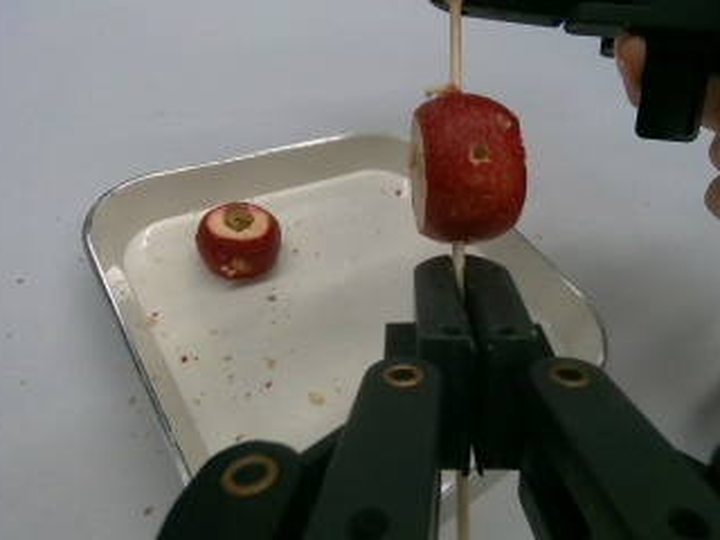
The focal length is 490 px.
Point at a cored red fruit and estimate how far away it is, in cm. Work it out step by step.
Location: (239, 230)
Endpoints: (196, 240), (280, 240)
Apparent span = 280 − 196 = 84 px
True span ≈ 2.8 cm
Depth = focal length × true span ÷ apparent span = 490 × 2.8 ÷ 84 = 16.3 cm
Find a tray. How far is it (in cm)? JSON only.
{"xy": [257, 352], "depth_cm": 16.2}
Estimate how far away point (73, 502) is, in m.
0.125
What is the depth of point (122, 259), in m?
0.173
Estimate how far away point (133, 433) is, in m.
0.139
